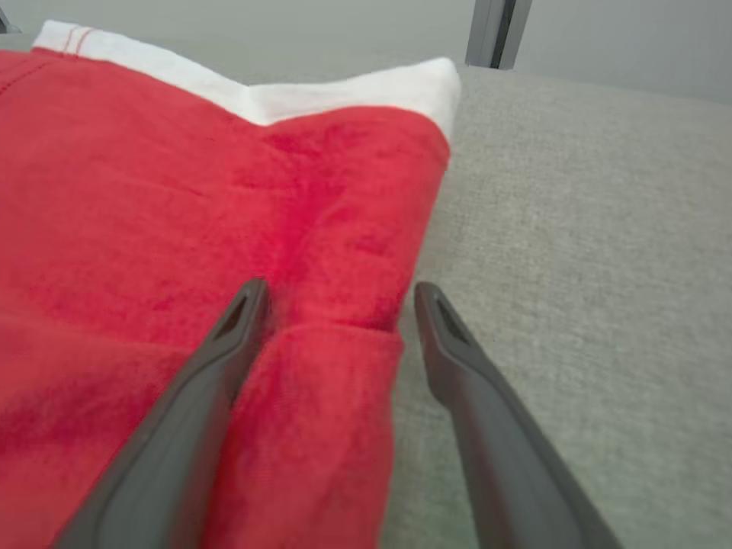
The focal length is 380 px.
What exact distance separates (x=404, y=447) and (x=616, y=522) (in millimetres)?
49

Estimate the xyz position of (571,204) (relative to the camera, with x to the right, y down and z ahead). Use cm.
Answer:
(8.0, -2.7, 14.9)

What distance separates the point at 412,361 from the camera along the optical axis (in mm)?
105

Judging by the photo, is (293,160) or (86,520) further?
(293,160)

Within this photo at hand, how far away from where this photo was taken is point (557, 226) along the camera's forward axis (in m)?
0.141

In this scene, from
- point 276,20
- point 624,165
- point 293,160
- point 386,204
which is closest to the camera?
point 386,204

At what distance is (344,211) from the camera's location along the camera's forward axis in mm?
103

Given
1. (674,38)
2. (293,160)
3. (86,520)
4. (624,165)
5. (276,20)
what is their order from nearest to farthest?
(86,520), (293,160), (624,165), (674,38), (276,20)

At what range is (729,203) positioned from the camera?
0.154 m

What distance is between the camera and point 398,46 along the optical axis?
51.8 cm

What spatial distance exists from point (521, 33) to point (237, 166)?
1.608ft

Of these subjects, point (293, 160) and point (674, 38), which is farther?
point (674, 38)

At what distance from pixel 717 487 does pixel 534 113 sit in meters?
0.178

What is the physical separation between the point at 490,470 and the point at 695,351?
0.286 ft

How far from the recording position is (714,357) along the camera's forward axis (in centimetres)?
10.8

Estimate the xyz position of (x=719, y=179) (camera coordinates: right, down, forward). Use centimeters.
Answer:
(15.5, -4.2, 16.6)

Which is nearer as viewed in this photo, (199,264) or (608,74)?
(199,264)

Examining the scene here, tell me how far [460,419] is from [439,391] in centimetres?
1.1

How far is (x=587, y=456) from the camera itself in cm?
9.2

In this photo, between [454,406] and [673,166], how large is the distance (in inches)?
6.67

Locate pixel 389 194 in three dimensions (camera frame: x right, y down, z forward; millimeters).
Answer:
(6, -22, 104)

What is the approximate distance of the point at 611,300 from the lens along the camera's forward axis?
0.120 metres

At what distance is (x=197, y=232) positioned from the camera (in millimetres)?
119
